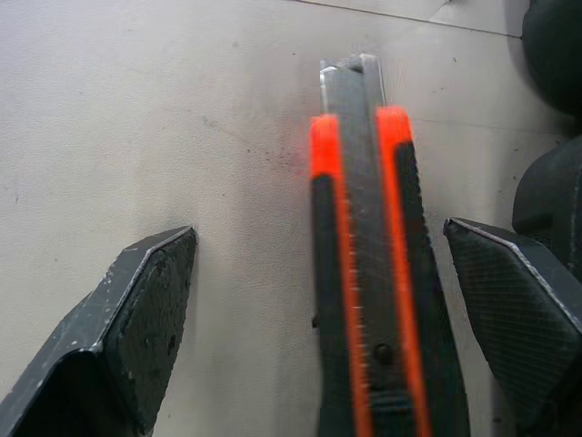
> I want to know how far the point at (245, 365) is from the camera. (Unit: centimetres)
~9.5 cm
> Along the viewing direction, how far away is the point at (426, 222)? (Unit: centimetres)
~10.9 cm
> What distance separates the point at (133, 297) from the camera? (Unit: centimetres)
~6.4 cm
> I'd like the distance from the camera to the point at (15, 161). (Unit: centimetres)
~10.1 cm
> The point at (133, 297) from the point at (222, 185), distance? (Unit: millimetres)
~49 mm
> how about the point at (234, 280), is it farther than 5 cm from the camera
Yep
